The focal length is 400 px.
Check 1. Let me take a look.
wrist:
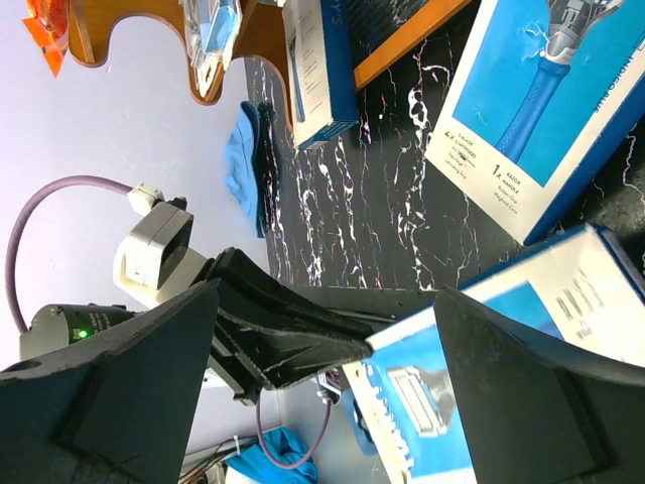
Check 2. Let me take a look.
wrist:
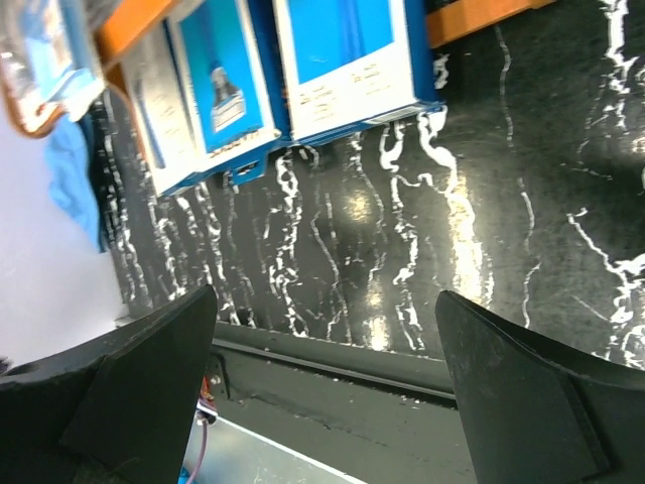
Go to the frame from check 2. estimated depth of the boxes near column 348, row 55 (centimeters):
26.7
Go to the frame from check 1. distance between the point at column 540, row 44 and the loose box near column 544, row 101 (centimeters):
3.2
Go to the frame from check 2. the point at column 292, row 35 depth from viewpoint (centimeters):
29.6
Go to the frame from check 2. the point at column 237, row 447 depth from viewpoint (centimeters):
61.1
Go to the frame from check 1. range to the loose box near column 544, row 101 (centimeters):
23.1
